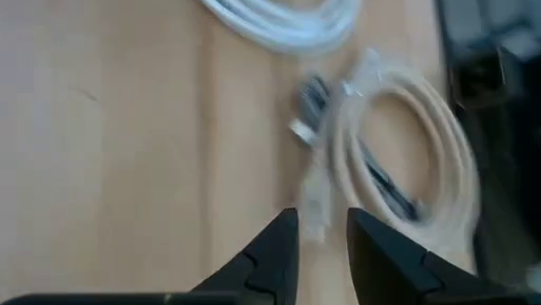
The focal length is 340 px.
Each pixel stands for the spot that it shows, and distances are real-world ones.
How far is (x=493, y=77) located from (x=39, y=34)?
0.321 m

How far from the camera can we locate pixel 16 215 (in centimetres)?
15.8

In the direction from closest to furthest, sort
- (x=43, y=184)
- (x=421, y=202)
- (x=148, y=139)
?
(x=43, y=184) → (x=148, y=139) → (x=421, y=202)

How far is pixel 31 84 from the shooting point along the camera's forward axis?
166 millimetres

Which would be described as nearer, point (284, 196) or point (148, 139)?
point (148, 139)

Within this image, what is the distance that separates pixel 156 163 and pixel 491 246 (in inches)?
11.87

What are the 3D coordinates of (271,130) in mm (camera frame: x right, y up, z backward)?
(1, 14, -223)

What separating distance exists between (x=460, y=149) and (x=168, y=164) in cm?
22.9

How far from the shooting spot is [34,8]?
0.556 feet

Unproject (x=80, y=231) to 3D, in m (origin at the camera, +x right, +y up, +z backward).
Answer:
(-0.091, -0.038, -0.168)

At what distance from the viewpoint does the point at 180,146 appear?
0.196 meters

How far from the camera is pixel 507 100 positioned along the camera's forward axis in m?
0.274

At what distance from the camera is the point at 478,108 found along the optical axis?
0.956 ft

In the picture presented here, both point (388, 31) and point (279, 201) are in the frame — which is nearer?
point (279, 201)

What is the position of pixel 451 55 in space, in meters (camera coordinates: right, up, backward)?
(0.172, 0.092, -0.316)

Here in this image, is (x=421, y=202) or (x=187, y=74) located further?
(x=421, y=202)

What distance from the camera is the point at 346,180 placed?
210 mm

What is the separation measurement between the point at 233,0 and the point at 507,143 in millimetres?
288

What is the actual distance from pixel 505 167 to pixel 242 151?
26.7 cm

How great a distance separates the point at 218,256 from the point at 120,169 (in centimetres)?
7.2

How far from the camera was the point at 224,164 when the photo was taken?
206mm

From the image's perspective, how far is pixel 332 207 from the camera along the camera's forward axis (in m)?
0.227

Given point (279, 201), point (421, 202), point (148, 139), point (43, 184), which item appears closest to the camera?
point (43, 184)
